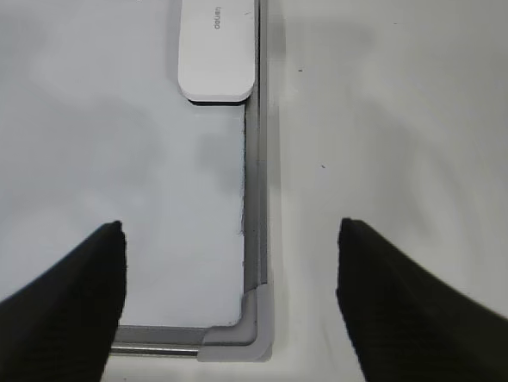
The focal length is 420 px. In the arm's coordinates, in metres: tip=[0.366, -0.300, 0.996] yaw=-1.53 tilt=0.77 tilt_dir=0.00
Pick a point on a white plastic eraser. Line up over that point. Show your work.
White plastic eraser: at (218, 23)
Spot straight below the gripper: (215, 285)
Gap right in the image ≈ 0.001 m
Gap up in the image ≈ 0.216 m
Image right, in the arm's axes = (cos(yaw), sin(yaw)) = (cos(-1.53), sin(-1.53)) = (0.041, -0.999)
Image up, in the arm's axes = (-sin(yaw), cos(yaw)) = (0.999, 0.041)
Move = gap right × image right + gap up × image up = 0.001 × (0.041, -0.999) + 0.216 × (0.999, 0.041) = (0.216, 0.008) m
New position = tip + move = (0.366, -0.300) + (0.216, 0.008) = (0.582, -0.292) m
Distance to move = √(0.216² + 0.008²) = 0.216 m
Lined up to begin with (within 0.02 m)? 0.216 ≥ 0.02, so no
